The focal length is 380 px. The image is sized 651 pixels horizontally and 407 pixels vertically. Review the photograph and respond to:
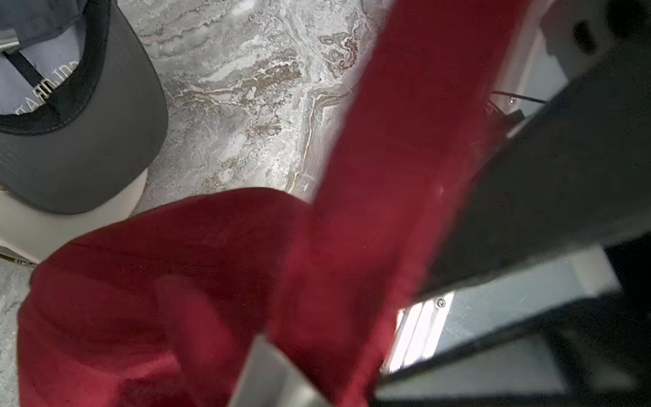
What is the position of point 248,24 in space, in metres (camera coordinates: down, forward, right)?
(-0.186, 0.430, -0.089)

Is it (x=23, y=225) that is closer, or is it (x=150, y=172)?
(x=23, y=225)

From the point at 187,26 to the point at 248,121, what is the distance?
0.382 ft

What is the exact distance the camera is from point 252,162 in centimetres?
40.8

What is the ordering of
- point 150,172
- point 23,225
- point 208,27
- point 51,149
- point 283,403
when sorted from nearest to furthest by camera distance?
point 283,403, point 23,225, point 51,149, point 150,172, point 208,27

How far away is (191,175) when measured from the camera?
1.257 ft

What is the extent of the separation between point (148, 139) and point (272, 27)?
0.634 feet

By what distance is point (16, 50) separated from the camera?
0.307 meters

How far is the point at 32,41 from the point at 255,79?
21.2 cm

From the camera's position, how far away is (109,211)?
336 mm

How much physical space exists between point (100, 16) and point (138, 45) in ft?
0.121

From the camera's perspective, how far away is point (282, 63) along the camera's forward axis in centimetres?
43.6

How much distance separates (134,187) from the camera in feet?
1.176

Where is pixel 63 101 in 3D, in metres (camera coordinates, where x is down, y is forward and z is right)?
(-0.084, 0.309, -0.230)

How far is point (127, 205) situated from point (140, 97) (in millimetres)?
96

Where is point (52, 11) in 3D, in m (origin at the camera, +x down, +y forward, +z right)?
(-0.157, 0.310, -0.239)

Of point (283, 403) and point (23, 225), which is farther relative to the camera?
point (23, 225)

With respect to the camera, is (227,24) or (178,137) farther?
(227,24)

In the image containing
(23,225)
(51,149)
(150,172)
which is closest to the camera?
(23,225)

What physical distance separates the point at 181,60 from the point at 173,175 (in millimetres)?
118

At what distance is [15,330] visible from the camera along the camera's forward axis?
12.16 inches

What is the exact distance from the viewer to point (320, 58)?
45.2cm

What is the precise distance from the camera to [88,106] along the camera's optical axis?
0.314 meters
